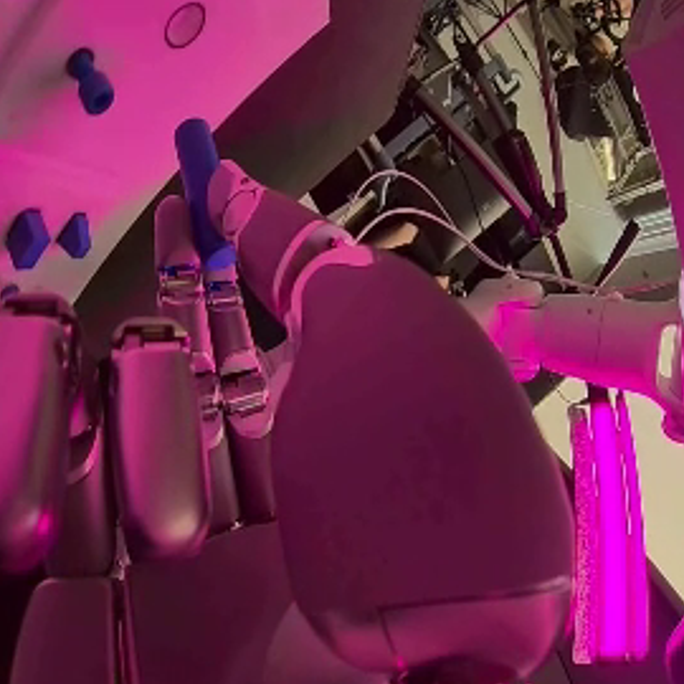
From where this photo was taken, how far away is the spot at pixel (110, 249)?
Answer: Approx. 23.6 cm
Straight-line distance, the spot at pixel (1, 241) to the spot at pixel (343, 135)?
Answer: Approx. 46.8 cm
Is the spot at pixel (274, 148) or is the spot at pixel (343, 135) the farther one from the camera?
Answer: The spot at pixel (343, 135)
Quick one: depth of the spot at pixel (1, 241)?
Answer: Approx. 11.9 cm
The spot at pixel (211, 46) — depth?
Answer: Approx. 14.7 cm
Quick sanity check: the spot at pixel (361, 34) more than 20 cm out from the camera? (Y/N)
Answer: Y
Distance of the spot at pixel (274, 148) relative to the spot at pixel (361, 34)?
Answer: Approx. 13.7 cm
